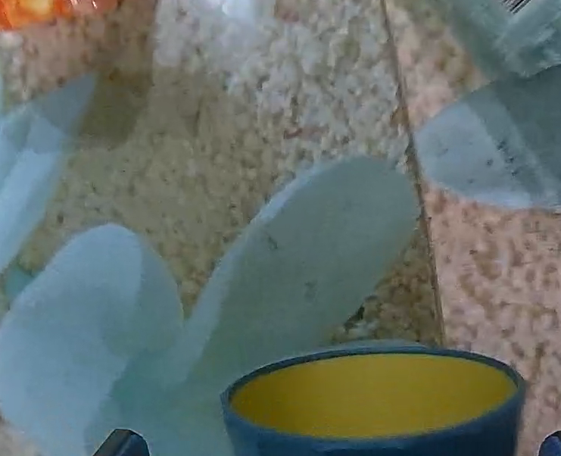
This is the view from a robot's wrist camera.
Q: Range to the spot at (396, 448), in meters? Just the number.
A: 0.07
Q: Please report the distance between the lens and the spot at (278, 252). Report lengths in meters. Just the number.
A: 0.16
Q: Is the spot at (481, 18) out past 0.2 meters from the camera?
A: No
Q: What is the distance between the camera and the spot at (339, 251), in meters? Just the number.
A: 0.16
Q: what depth is the spot at (157, 73) at
Report lengths in meters. Just the number.
A: 0.17
Q: Measure how far the spot at (396, 448) and the spot at (28, 239) are from each other. Report lengths in meters. Just the number.
A: 0.15
Q: how far is it the spot at (157, 73) to the spot at (278, 252)
Report lengths in meters. Just the number.
A: 0.08
Q: Give me the depth of the spot at (28, 239). Report lengths in meters. Just the number.
A: 0.16
